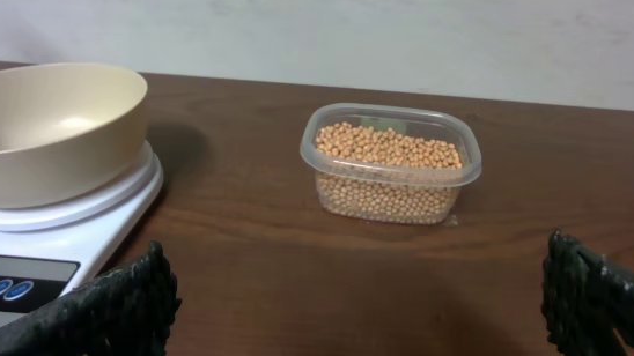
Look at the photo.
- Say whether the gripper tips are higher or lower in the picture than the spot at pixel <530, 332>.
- higher
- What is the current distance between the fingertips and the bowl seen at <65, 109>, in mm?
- 401 mm
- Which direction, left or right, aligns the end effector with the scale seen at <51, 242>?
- left
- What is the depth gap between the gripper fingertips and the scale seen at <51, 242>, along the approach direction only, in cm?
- 15.2 cm
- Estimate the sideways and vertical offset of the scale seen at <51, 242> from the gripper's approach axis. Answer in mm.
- 227 mm left, then 112 mm down
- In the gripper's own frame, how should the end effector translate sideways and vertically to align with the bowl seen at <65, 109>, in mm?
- 286 mm left, then 49 mm down
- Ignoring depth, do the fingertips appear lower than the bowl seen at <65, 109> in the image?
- yes
